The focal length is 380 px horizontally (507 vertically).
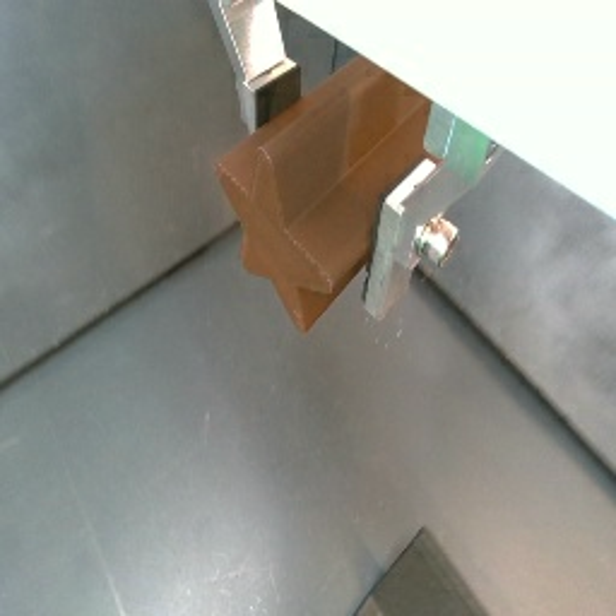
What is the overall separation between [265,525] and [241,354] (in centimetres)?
8.4

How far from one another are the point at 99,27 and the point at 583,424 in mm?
357

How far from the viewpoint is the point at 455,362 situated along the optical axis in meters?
0.263

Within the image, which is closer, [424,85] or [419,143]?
[424,85]

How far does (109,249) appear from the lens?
0.253 m

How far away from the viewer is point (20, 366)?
23.5 centimetres

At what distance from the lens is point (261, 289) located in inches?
11.02

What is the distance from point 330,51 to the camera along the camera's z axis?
0.323 meters

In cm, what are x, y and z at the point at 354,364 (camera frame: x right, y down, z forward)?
(3.7, 2.8, 25.8)

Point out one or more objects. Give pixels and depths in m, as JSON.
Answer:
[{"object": "star", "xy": [314, 205], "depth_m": 0.120}]

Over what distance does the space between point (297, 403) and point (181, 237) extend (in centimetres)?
12.5

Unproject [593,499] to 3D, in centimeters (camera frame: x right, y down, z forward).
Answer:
(17.7, 8.6, 22.7)

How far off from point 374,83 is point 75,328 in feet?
0.733

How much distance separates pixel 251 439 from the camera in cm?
23.1

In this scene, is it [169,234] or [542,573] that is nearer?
[542,573]

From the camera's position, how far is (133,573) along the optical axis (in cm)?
19.7

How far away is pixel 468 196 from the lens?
27.0 centimetres

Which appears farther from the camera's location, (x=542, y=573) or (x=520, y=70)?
(x=542, y=573)
